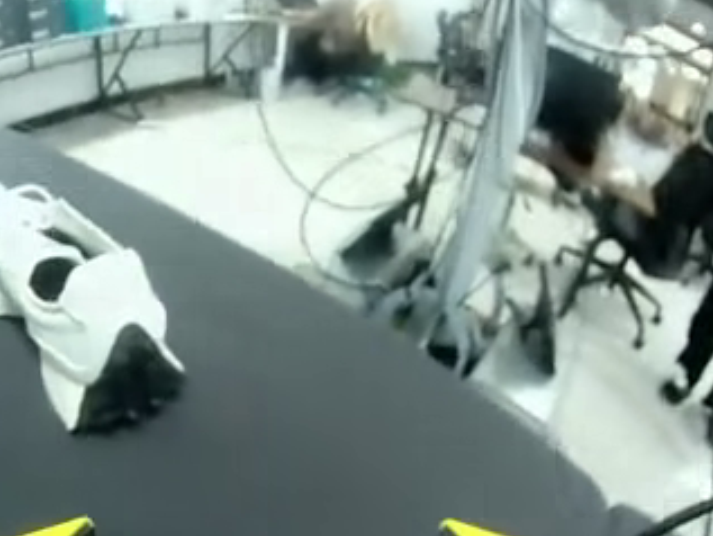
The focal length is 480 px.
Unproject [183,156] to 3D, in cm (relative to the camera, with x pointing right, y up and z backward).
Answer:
(-98.5, 68.3, -262.1)

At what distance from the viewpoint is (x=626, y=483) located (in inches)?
49.62

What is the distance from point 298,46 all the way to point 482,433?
14.125 ft

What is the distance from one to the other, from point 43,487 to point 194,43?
4.03 metres

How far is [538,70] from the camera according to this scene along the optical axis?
0.89 metres

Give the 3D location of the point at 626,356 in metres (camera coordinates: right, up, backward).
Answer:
(1.203, -0.327, -1.828)

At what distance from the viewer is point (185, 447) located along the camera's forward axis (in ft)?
0.89

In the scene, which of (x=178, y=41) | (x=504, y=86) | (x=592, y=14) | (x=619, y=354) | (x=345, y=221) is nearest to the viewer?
(x=504, y=86)

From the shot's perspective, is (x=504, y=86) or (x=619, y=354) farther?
(x=619, y=354)

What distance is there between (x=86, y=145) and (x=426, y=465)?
3.04 m

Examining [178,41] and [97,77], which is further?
[178,41]

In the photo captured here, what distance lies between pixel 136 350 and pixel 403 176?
2753 millimetres

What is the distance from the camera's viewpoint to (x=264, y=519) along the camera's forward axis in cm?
24.3

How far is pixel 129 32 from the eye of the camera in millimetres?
2988

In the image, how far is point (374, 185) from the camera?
2675mm

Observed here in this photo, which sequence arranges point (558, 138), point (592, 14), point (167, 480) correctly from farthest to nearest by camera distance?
1. point (592, 14)
2. point (558, 138)
3. point (167, 480)

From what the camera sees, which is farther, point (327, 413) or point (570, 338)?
point (570, 338)

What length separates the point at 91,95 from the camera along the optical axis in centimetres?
301.3

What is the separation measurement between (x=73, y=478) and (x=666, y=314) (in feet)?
9.26

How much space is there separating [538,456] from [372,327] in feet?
0.58

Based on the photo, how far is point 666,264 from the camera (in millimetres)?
1694

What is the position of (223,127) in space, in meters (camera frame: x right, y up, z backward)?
(-0.882, 1.006, -3.138)

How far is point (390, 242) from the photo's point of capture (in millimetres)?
1391
